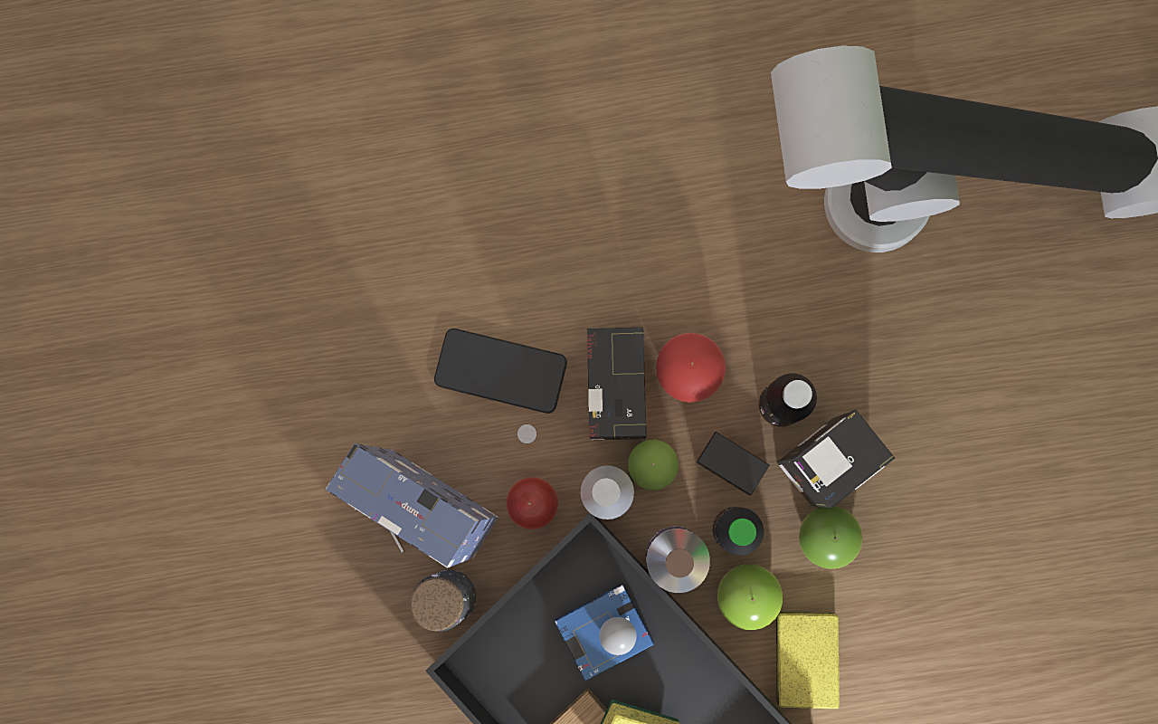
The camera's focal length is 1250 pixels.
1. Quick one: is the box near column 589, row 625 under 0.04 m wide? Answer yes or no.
No
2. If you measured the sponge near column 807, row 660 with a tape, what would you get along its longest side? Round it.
Around 0.1 m
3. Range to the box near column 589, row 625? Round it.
Around 1.5 m
